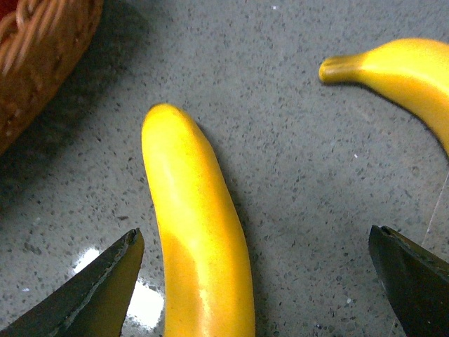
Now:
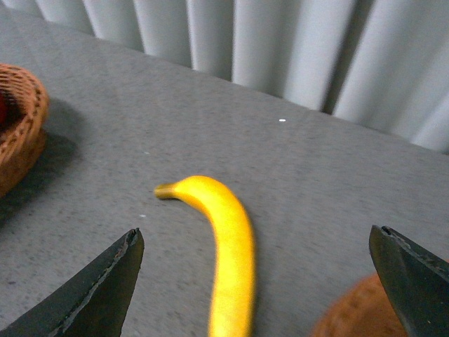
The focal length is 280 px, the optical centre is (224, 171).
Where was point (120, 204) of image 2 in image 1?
[258, 93]
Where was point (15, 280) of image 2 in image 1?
[127, 214]
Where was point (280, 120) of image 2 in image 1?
out of view
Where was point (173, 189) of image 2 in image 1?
[359, 66]
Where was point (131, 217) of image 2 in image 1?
[284, 114]
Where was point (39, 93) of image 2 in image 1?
out of view
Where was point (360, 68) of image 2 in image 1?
out of view
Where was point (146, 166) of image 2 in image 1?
[283, 30]
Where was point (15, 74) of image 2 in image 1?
out of view
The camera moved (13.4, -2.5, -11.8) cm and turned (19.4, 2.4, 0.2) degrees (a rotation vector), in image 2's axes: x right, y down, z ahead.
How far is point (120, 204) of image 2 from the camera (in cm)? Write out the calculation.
Same point in image 1: (258, 93)
Lens distortion: small
Corrected for the turn = (258, 93) rotated by (-19.4, -2.4, -0.2) degrees = (245, 190)
Shift in x = 245 - 120 = 125 px
Pixels from centre = 245 - 224 = 21 px
Depth = (focal length × move right - pixels from centre × move ahead) / shift = (280 × 13.4 - 21 × (-11.8)) / 125 = (3752 - (-247.8)) / 125 = 3999.8 / 125 = 32.0 cm
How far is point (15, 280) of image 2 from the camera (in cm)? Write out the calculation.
Same point in image 1: (127, 214)
Lens distortion: small
Corrected for the turn = (127, 214) rotated by (-19.4, -2.4, -0.2) degrees = (101, 323)
Shift in x = 101 - 15 = 86 px
Pixels from centre = 101 - 224 = -123 px
Depth = (focal length × move right - pixels from centre × move ahead) / shift = (280 × 13.4 - (-123) × (-11.8)) / 86 = (3752 - 1451.4) / 86 = 2300.6 / 86 = 26.8 cm
